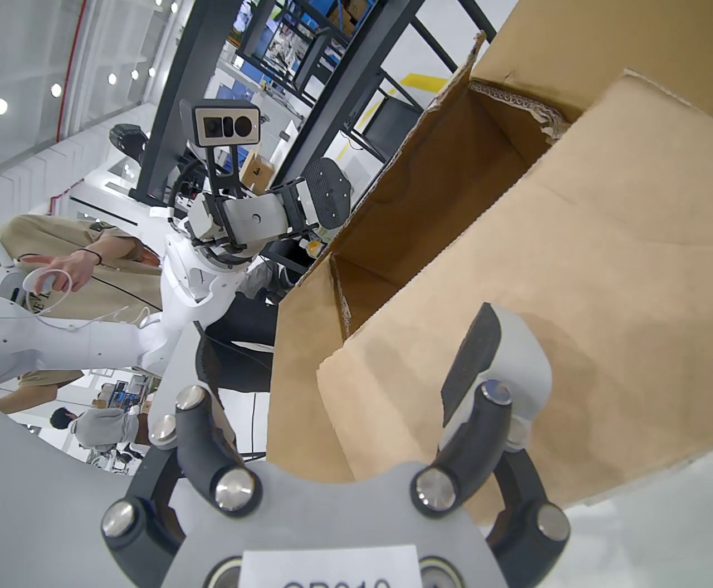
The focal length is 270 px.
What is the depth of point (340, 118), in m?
0.644
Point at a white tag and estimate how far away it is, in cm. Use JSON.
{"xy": [375, 566], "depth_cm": 4.9}
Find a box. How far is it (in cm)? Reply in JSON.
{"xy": [474, 143], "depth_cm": 28.5}
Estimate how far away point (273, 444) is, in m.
0.250
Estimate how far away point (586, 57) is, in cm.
14.7
